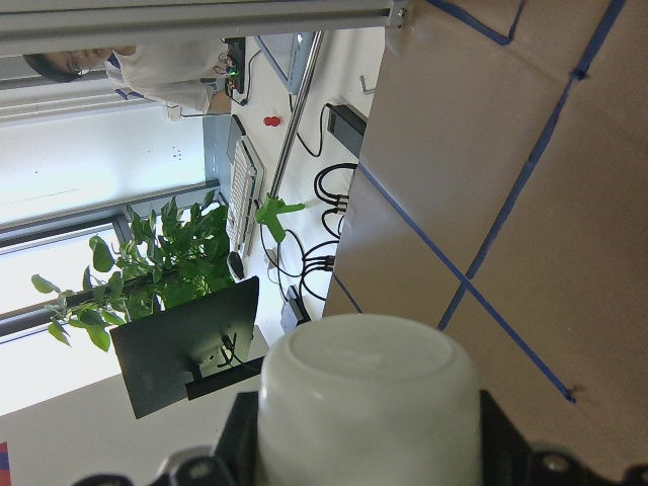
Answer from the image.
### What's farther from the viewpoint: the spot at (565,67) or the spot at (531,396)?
spot at (531,396)

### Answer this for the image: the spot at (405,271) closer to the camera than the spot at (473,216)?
No

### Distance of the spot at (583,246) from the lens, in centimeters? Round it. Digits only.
41

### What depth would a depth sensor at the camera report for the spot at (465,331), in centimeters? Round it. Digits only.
57

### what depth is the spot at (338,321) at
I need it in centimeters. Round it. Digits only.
14

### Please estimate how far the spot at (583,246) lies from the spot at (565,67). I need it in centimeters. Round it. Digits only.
15

